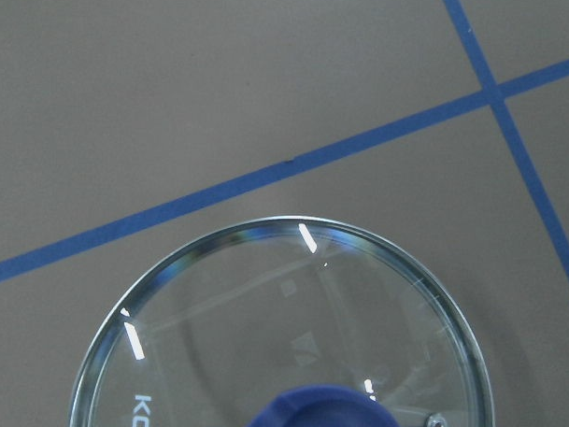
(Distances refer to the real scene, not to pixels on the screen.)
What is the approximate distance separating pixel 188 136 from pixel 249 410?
153 millimetres

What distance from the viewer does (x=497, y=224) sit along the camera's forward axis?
0.850 feet

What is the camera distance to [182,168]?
0.25 m

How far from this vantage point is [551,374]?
9.92 inches

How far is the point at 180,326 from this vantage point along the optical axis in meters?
0.23

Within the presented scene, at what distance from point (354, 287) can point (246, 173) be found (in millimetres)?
88

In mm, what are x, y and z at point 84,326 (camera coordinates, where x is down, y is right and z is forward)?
(61, -107, 232)

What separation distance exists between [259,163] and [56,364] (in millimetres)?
154

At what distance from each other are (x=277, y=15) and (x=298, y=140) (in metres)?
0.08

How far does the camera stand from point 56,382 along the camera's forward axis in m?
0.23

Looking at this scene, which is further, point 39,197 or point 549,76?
point 549,76

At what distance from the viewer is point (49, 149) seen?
9.46 inches

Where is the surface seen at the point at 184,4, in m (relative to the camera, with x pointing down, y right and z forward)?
(-0.124, -0.059, 0.257)

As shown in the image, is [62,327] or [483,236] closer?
[62,327]

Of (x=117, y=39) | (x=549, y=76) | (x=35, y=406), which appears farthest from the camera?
(x=549, y=76)

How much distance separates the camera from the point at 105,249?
0.778 feet

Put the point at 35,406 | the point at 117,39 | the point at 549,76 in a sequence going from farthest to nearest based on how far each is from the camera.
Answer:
1. the point at 549,76
2. the point at 117,39
3. the point at 35,406

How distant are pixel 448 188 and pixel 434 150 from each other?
0.93 inches

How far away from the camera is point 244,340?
9.14 inches

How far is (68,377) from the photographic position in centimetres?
22.9

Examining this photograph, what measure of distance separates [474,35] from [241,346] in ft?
0.77

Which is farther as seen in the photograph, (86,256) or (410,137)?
(410,137)

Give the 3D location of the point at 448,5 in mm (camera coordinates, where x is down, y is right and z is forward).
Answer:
(-131, 103, 272)
